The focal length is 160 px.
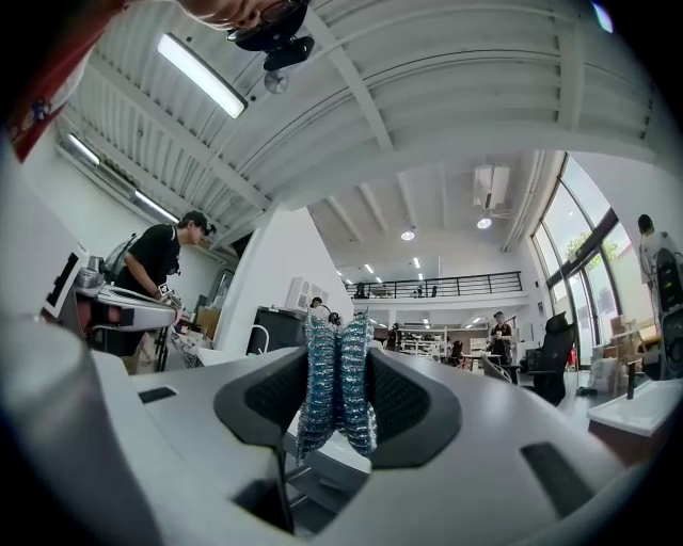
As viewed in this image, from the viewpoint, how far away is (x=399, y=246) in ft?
21.45

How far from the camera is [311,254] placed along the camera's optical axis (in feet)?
12.03

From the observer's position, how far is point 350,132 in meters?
1.27

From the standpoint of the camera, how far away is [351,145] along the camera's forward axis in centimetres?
138.9

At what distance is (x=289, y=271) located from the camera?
3.04 meters

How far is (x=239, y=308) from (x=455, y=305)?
5.86 metres

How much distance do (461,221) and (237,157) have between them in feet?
22.56

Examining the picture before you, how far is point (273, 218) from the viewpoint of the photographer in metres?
1.84

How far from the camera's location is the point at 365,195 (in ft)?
17.68

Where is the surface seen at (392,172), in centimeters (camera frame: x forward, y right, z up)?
(135.8, 48.2, 95.3)

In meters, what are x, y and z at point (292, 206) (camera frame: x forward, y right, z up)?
(1.995, -0.637, 0.870)

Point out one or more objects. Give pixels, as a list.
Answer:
- shiny blue-silver scrubber (338, 382)

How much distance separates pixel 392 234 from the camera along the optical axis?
6.76m

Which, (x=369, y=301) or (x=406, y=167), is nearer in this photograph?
(x=406, y=167)

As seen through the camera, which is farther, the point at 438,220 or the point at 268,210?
the point at 438,220

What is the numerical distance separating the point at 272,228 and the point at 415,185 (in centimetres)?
486.5

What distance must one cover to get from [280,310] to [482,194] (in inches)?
213.92

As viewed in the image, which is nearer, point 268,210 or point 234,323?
point 234,323
